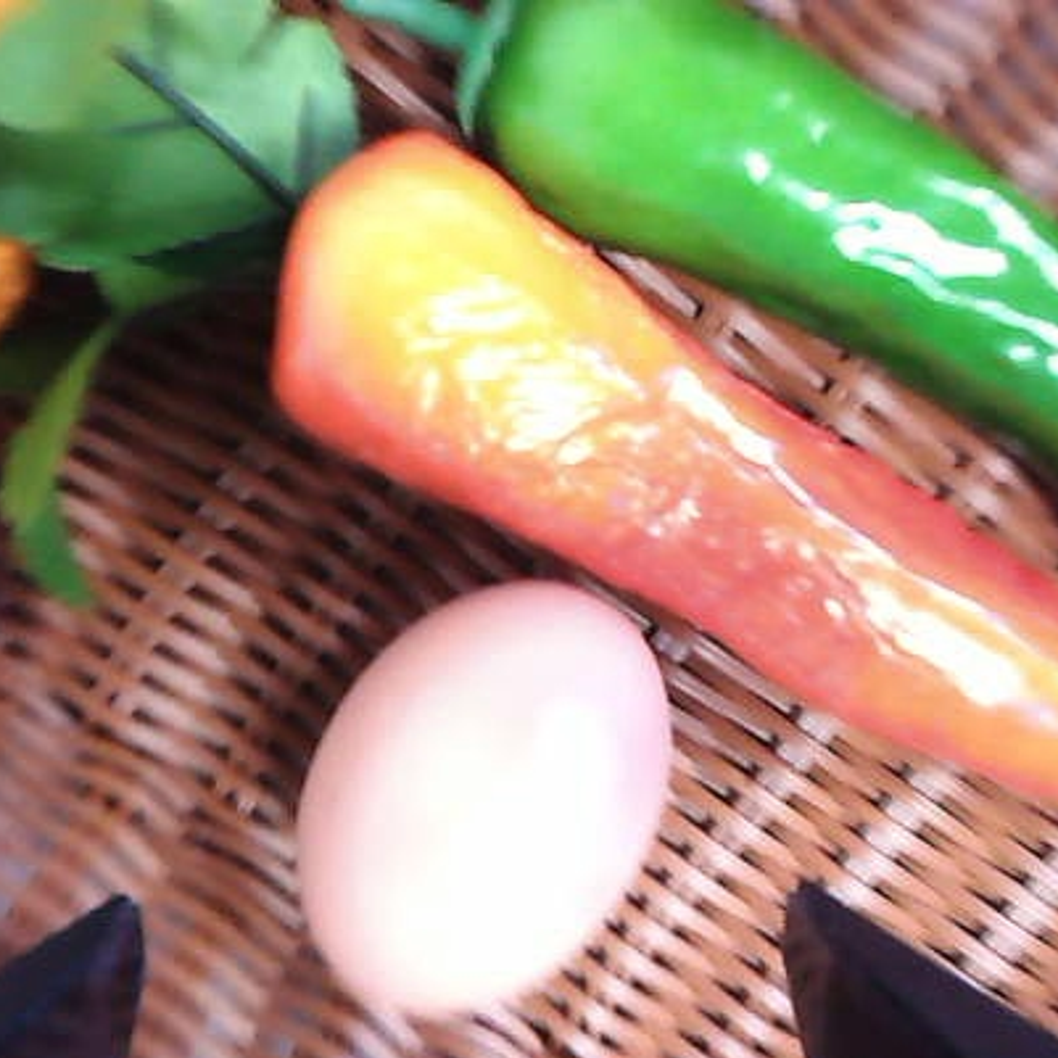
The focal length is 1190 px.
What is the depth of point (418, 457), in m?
0.140
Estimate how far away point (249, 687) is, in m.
0.186
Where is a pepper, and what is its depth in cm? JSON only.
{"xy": [927, 291], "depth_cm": 13.7}
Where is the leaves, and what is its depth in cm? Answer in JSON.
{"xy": [146, 133], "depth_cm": 13.6}
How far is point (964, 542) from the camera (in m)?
0.149
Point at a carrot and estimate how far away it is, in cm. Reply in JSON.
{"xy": [713, 515], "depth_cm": 14.1}
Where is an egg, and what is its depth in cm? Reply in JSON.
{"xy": [484, 800], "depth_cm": 14.4}
